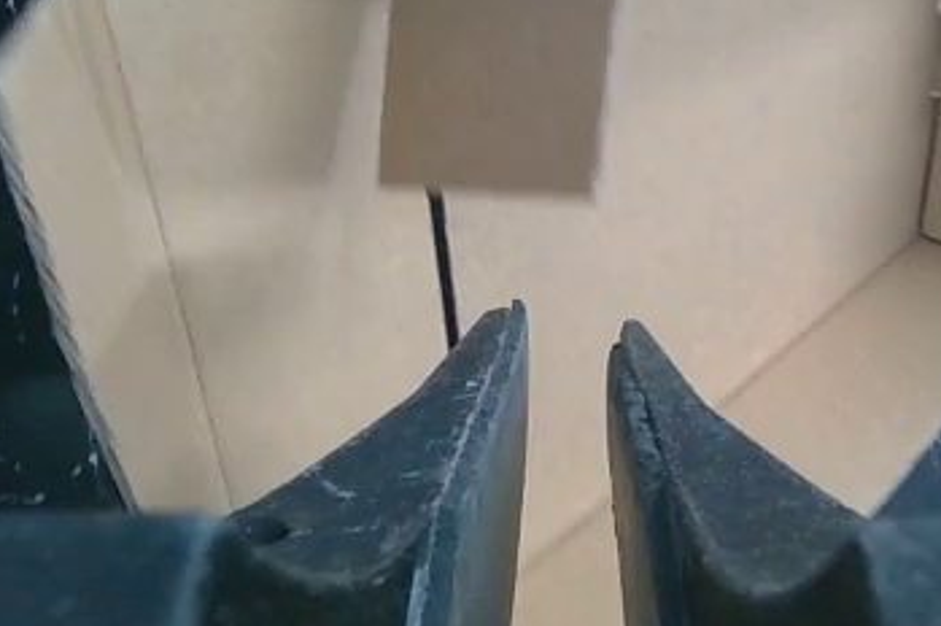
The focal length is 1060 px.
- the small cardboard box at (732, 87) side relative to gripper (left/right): right
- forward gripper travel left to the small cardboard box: 0.142 m
